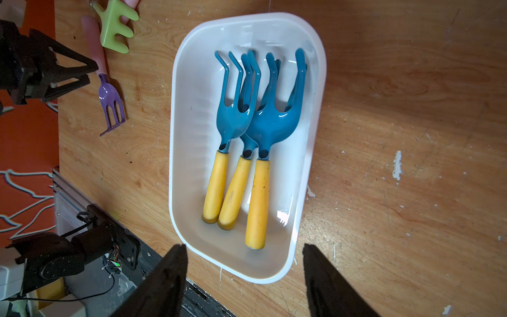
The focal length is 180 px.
1. Should the robot move its gripper left or right to line up with the shallow white plastic tub at column 275, row 33?
Right.
2. Which way — left or right — should the gripper slide to line up with the yellow handle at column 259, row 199?
Right.
3. Compared to the yellow handle, which way vertically is the shallow white plastic tub at column 275, row 33 in the image, down or up?
Up.
